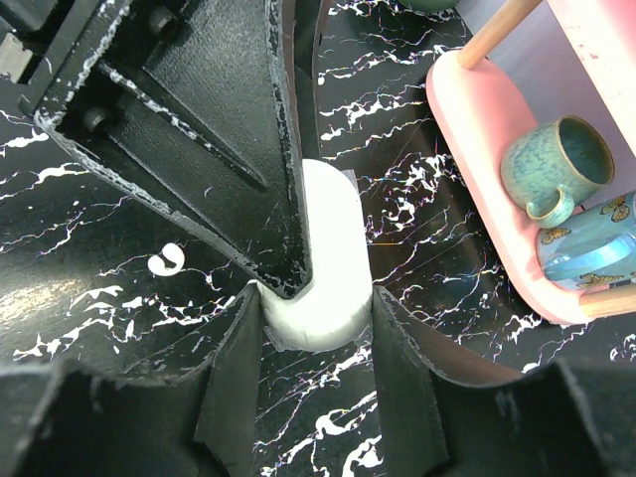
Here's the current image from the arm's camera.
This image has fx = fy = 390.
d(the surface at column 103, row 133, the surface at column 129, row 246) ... 23 cm
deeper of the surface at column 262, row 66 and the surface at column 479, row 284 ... the surface at column 479, row 284
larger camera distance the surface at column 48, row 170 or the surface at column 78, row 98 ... the surface at column 48, row 170
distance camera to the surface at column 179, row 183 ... 11 cm
